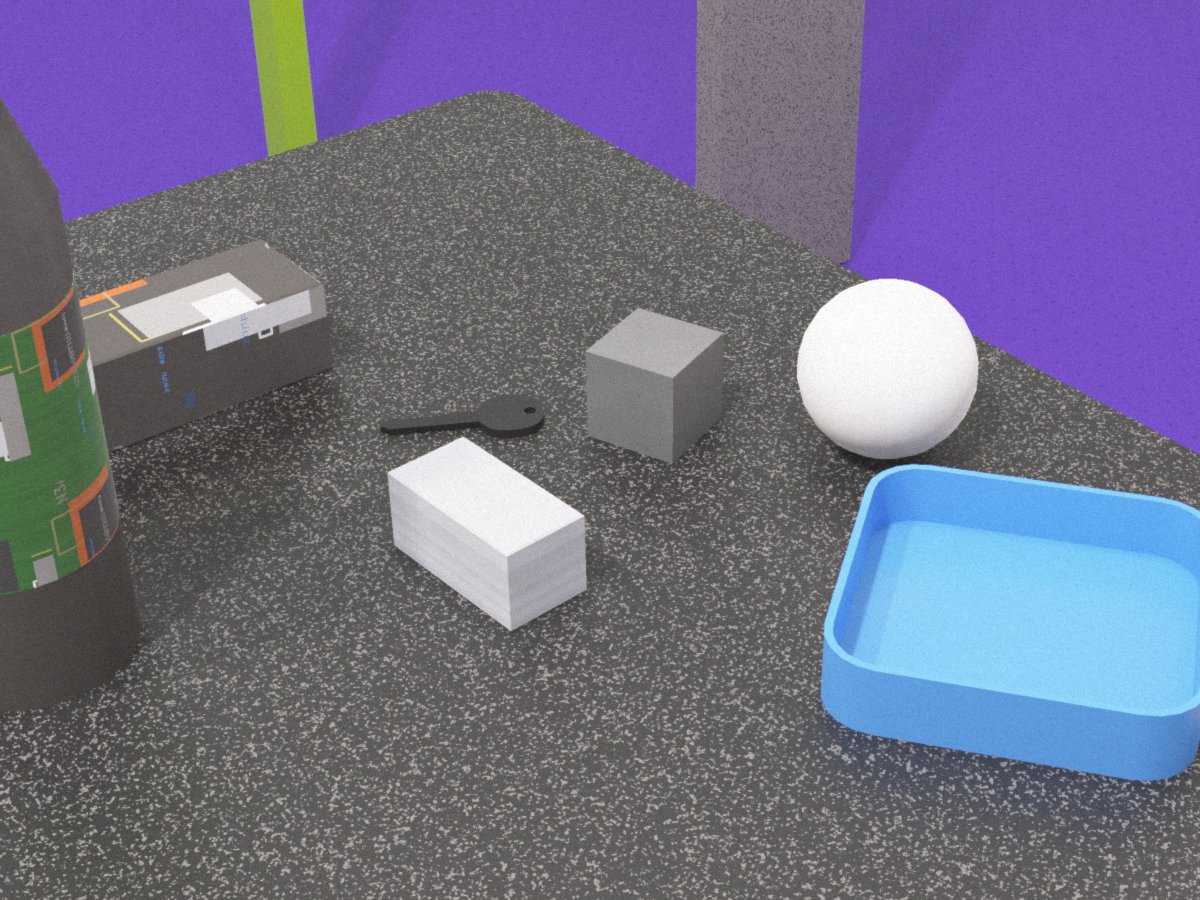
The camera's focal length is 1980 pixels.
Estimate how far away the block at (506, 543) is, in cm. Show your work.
Real size ~ 6.5 cm
Opposite edges: (401, 466), (576, 594)
Size in pixels = sqrt((576 - 401)**2 + (594 - 466)**2) = 217 px
Depth = focal length * real size / size in pixels = 1980 * 6.5 / 217 = 59.3 cm
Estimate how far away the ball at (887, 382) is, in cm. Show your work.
Real size ~ 5.6 cm
Opposite edges: (887, 279), (887, 458)
Size in pixels = 458 - 279 = 179 px
Depth = focal length * real size / size in pixels = 1980 * 5.6 / 179 = 61.9 cm
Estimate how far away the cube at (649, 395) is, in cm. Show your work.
Real size ~ 4.5 cm
Opposite edges: (634, 450), (672, 318)
Size in pixels = sqrt((672 - 634)**2 + (450 - 318)**2) = 137 px
Depth = focal length * real size / size in pixels = 1980 * 4.5 / 137 = 65.0 cm
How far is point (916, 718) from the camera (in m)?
0.52
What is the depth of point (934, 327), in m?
0.60
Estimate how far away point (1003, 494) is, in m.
0.59
